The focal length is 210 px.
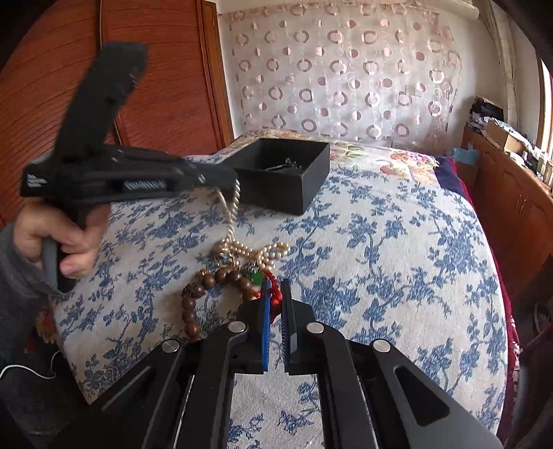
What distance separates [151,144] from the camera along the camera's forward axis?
0.879 m

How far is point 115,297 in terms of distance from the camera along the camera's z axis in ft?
0.617

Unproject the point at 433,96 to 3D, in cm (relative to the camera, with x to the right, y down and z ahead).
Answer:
(140.5, -121.3, 119.9)

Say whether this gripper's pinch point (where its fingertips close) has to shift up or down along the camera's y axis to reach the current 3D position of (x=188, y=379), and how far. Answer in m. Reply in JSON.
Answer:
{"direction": "down", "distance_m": 0.016}

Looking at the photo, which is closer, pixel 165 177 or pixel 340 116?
pixel 165 177

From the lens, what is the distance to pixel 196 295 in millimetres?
184

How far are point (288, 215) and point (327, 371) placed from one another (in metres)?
0.223

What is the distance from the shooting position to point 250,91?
1.894m

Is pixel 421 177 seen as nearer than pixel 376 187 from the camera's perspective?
No

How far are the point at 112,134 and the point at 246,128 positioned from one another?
1.757 meters

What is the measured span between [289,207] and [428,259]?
176 mm

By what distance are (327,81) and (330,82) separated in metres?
0.035

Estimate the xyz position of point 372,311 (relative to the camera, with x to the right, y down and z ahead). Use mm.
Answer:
(82, 66, 158)

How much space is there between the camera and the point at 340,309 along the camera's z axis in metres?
0.164

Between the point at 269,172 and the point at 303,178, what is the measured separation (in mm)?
41

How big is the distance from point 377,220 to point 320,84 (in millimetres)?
1967

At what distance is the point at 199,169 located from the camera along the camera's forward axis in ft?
0.489

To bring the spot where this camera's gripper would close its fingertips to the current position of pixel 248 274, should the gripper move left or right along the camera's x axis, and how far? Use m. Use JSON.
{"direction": "left", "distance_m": 0.026}

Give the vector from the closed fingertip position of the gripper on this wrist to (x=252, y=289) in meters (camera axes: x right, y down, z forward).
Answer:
(-0.021, 0.013, 0.052)

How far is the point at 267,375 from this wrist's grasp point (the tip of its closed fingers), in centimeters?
6.7

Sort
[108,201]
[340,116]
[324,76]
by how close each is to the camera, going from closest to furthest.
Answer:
1. [108,201]
2. [324,76]
3. [340,116]

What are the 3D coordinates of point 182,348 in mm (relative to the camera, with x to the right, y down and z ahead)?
(-33, 41, 63)

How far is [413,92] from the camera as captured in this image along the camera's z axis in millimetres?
1279

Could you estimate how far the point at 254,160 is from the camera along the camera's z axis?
0.347 meters

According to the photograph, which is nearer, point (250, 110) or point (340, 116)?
point (340, 116)

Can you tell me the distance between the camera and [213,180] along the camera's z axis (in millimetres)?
165

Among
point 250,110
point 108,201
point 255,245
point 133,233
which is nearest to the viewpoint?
point 108,201
